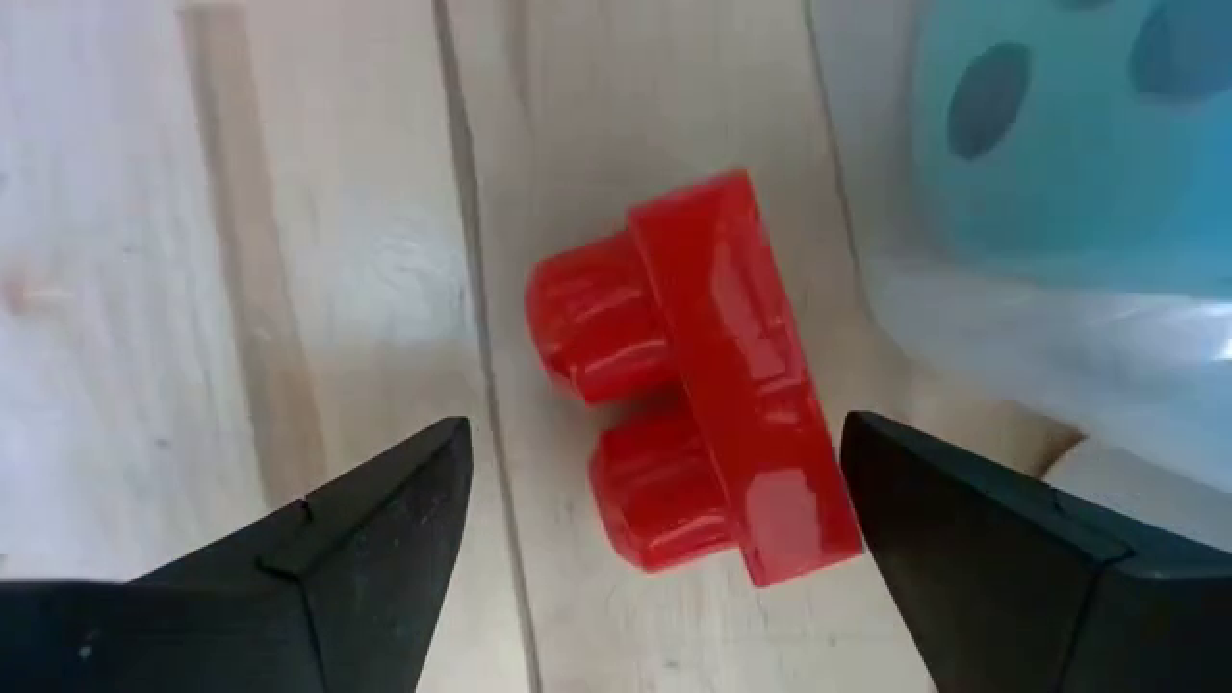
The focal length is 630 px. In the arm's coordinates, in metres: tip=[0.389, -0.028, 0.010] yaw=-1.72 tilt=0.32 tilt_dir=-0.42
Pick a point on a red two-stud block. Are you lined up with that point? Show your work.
Red two-stud block: pixel (657, 305)
Where the gripper would land: (675, 449)
Error right in the image: about -0.006 m
Error up in the image: about 0.025 m
Image right, in the arm's axes = (cos(yaw), sin(yaw)) = (cos(-1.72), sin(-1.72)) = (-0.149, -0.989)
Image up, in the arm's axes = (-sin(yaw), cos(yaw)) = (0.989, -0.149)
Move = error right * image right + error up * image up = -0.006 * (-0.149, -0.989) + 0.025 * (0.989, -0.149) = (0.026, 0.002) m
Target = tip + move = (0.389, -0.028) + (0.026, 0.002) = (0.415, -0.026) m
Length of the move = sqrt(0.026^2 + 0.002^2) = 0.026 m
Lined up (within 0.02 m)? 0.026 >= 0.02, so no
